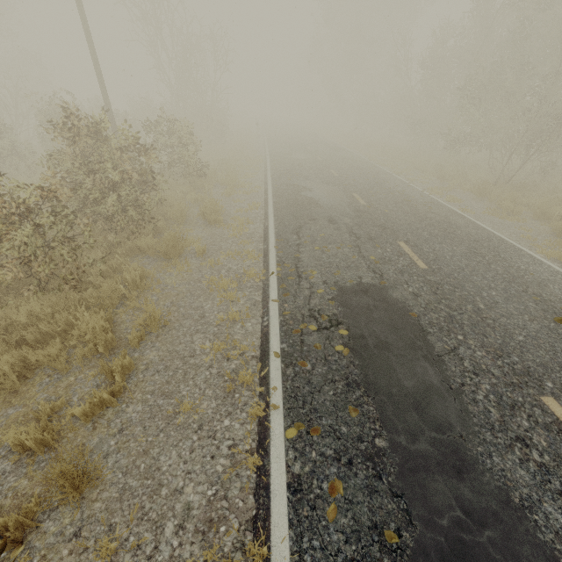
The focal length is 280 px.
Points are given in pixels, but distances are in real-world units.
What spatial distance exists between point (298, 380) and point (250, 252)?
177 inches

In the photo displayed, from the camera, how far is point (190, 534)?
2.74 m

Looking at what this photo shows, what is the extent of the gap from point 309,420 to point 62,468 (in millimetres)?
2643

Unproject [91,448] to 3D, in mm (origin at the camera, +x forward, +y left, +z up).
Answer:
(3398, 2289, -2023)

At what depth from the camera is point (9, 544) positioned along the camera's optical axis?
2.59 metres

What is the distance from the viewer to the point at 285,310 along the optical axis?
17.9 ft

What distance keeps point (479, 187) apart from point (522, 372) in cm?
1201

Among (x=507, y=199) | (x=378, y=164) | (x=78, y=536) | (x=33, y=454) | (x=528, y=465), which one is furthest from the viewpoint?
(x=378, y=164)

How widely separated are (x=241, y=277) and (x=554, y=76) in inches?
653

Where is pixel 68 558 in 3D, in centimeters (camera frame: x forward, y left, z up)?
(258, 195, -255)

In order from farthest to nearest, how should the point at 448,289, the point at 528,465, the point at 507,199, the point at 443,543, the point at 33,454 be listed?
the point at 507,199, the point at 448,289, the point at 33,454, the point at 528,465, the point at 443,543

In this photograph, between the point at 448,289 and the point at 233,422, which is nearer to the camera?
the point at 233,422

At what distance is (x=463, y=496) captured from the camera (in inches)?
112

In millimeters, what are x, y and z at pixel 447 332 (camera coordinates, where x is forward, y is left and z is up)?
(4855, -2875, -888)

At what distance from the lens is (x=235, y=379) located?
13.9ft

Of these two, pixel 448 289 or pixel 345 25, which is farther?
pixel 345 25

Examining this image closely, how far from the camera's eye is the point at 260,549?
2484 millimetres

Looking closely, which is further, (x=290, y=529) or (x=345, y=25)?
(x=345, y=25)

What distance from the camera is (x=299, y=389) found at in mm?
3945

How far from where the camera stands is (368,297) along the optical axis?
18.8 ft

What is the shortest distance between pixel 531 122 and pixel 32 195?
18638 millimetres

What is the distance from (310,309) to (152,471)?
3424mm

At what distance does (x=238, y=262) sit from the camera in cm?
735
